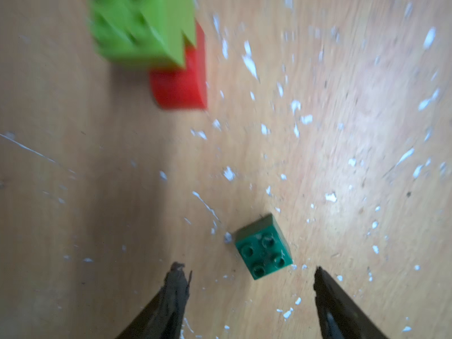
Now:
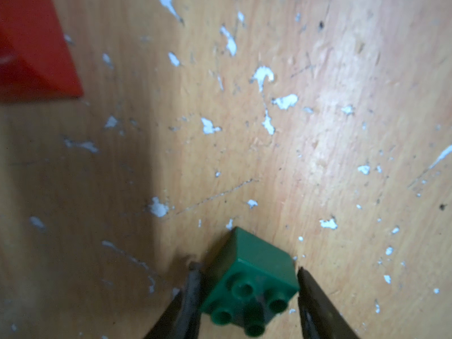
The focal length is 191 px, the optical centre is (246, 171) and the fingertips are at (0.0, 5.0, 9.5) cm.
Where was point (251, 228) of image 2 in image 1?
[281, 193]
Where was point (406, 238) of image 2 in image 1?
[386, 216]
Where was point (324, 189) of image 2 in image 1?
[327, 172]
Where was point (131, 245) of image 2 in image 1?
[209, 197]
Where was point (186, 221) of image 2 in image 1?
[243, 184]
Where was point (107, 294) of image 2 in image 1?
[186, 230]
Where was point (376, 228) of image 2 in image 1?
[364, 205]
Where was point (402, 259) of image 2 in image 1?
[385, 233]
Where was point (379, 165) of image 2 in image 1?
[362, 160]
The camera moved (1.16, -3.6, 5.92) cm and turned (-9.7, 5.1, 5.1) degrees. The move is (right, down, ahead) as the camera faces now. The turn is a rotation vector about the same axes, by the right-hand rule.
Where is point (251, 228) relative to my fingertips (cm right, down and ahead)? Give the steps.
Match in image 1: (281, 193)
Lens distortion: small
With the camera's turn undone = (281, 193) rotated by (9.7, -5.1, -5.1) degrees = (264, 158)
Disparity in y = 158 - 228 = -70 px
Pixels from centre = 158 - 171 = -13 px
Depth = (focal length * move down - pixels from centre * move ahead) / disparity = (191 * (-3.6) - (-13) * 5.92) / (-70) = (-687.6 - (-76.96)) / (-70) = -610.64 / (-70) = 8.7 cm
Right of the camera ~ 0.2 cm
Down from the camera ~ 2.4 cm
Offset = (right, down, depth) - fingertips = (0.2, 2.4, 8.7) - (0.0, 5.0, 9.5) = (0.2, -2.6, -0.8) cm
Between the fingers? no
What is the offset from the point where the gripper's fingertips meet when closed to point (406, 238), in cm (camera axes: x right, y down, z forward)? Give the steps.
Match in image 1: (386, 216)
Lens distortion: small
With the camera's turn undone = (386, 216) rotated by (9.7, -5.1, -5.1) degrees = (361, 170)
Disparity in y = 170 - 238 = -68 px
Pixels from centre = 170 - 171 = -1 px
Depth = (focal length * move down - pixels from centre * move ahead) / disparity = (191 * (-3.6) - (-1) * 5.92) / (-68) = (-687.6 - (-5.92)) / (-68) = -681.68 / (-68) = 10.0 cm
Right of the camera ~ 8.4 cm
Down from the camera ~ 3.3 cm
Offset = (right, down, depth) - fingertips = (8.4, 3.3, 10.0) - (0.0, 5.0, 9.5) = (8.4, -1.7, 0.5) cm
Between the fingers? no
